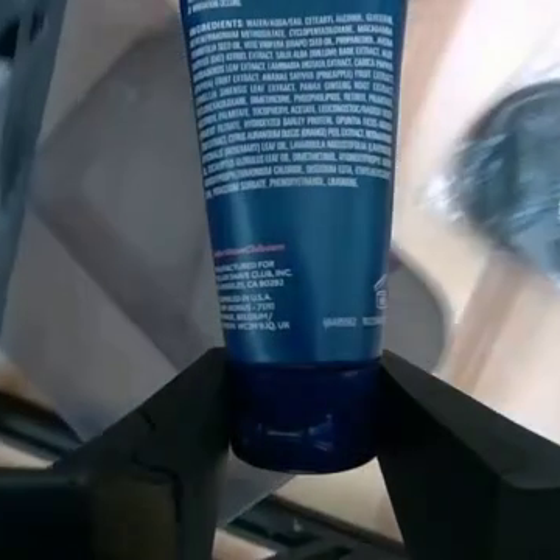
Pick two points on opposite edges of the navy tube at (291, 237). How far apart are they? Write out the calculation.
Real size ≈ 3.1 cm
Edge pixels: (210, 237), (389, 237)
Apparent size = 389 - 210 = 179 px
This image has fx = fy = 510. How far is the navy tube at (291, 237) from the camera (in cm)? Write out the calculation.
Depth = focal length * real size / apparent size = 510 * 3.1 / 179 = 8.8 cm
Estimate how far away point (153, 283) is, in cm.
26.0
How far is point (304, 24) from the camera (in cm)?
7.6
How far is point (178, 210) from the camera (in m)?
0.25
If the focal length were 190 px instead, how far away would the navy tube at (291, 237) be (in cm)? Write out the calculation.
Depth = focal length * real size / apparent size = 190 * 3.1 / 179 = 3.3 cm
